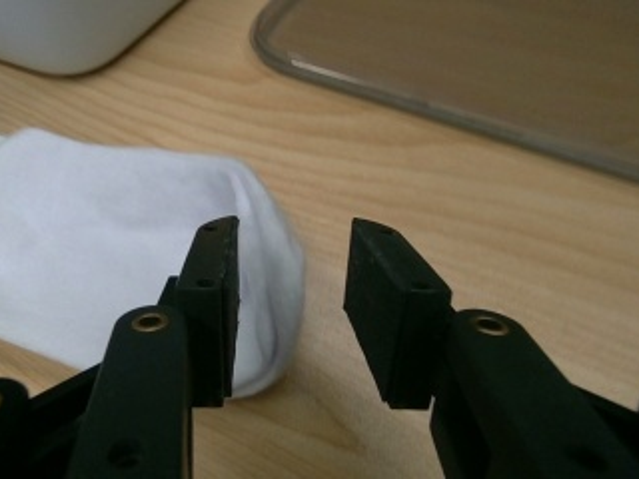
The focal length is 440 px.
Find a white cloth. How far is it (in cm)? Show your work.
Pixel: (24, 228)
Endpoints: (12, 342), (81, 144)
Span in pixels = √((81 - 12)² + (342 - 144)²) = 210 px
Real span ≈ 7.9 cm
Depth = focal length · real span / span in pixels = 440 · 7.9 / 210 = 16.6 cm
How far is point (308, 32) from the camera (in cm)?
22.5
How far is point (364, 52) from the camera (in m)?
0.213
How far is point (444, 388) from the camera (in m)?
0.071
